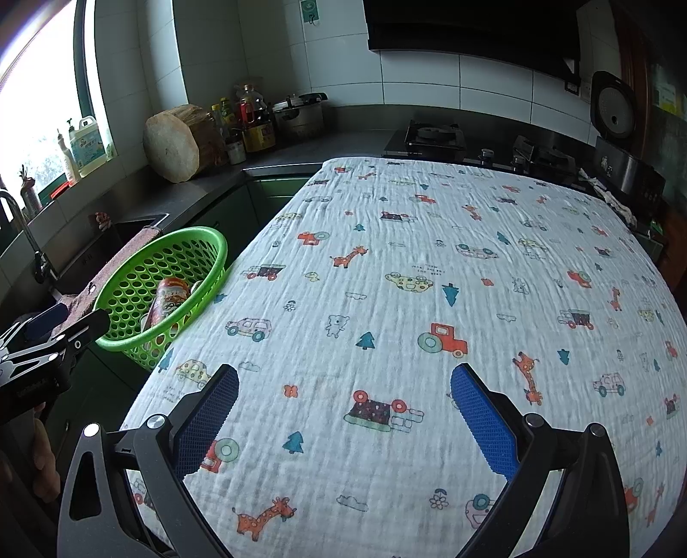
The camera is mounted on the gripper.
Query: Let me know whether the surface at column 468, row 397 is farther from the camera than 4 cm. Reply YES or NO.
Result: YES.
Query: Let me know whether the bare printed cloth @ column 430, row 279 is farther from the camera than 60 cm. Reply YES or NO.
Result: NO.
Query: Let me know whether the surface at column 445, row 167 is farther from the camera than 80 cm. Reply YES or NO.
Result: NO.
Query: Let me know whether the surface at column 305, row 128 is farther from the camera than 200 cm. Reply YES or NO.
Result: NO.
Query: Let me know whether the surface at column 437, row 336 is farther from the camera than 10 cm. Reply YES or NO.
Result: YES.
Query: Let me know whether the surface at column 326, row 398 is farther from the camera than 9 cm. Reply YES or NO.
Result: YES.
